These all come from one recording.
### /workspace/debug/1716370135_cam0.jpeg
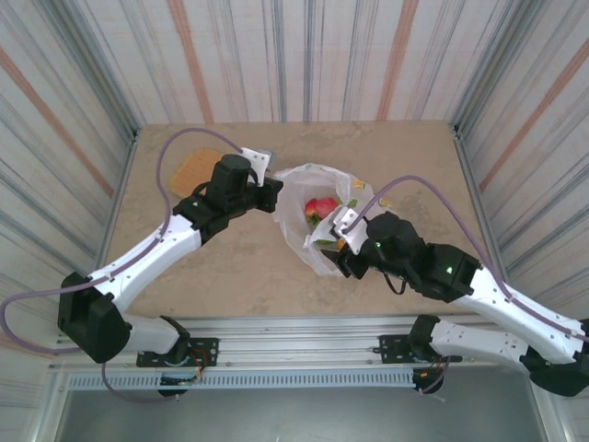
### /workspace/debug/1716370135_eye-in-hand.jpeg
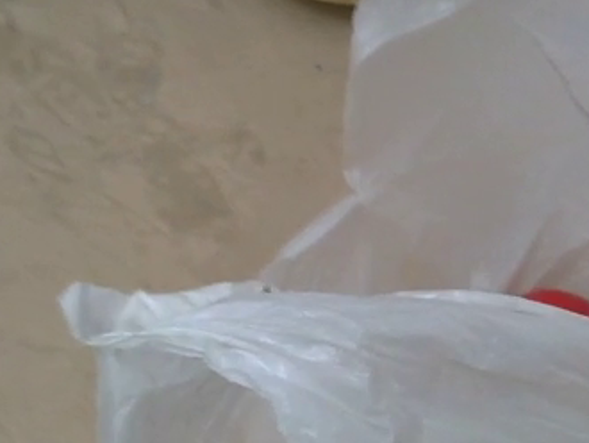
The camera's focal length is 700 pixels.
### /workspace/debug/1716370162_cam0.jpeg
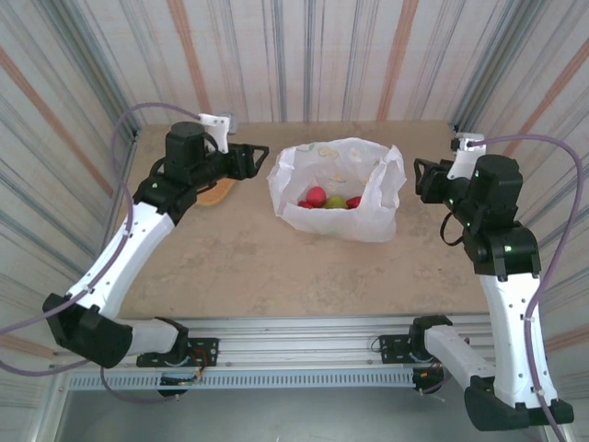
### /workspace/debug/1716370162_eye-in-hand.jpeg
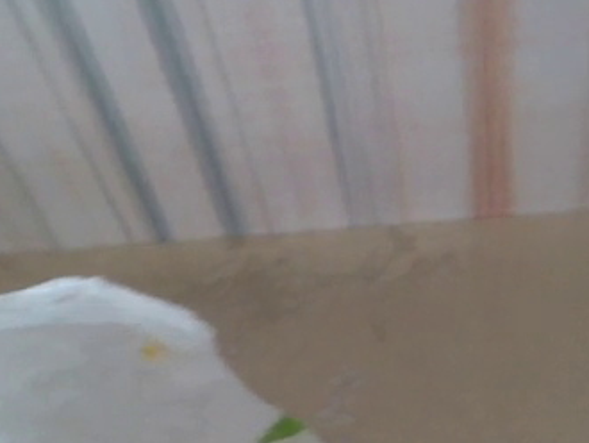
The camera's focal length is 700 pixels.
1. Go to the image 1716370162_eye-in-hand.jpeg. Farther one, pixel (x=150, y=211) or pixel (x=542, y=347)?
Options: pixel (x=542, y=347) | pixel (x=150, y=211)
pixel (x=150, y=211)
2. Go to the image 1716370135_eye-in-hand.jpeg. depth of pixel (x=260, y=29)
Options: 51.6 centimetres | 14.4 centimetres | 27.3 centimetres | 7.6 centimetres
51.6 centimetres
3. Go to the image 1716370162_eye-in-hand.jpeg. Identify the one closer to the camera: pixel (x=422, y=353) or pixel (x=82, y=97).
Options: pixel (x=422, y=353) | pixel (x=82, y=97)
pixel (x=422, y=353)
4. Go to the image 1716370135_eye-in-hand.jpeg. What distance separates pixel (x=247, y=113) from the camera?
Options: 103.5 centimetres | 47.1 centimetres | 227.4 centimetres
47.1 centimetres
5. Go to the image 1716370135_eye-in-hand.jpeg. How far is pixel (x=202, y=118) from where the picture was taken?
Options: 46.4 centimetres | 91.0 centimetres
46.4 centimetres
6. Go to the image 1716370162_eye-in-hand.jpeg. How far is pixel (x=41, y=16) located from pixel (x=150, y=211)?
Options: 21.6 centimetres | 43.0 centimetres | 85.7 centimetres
21.6 centimetres
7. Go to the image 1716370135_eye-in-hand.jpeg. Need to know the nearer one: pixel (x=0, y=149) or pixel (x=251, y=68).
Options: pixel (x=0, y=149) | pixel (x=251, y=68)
pixel (x=0, y=149)
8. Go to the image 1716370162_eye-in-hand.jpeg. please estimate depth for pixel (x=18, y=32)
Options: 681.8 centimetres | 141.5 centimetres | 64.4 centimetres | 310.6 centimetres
64.4 centimetres
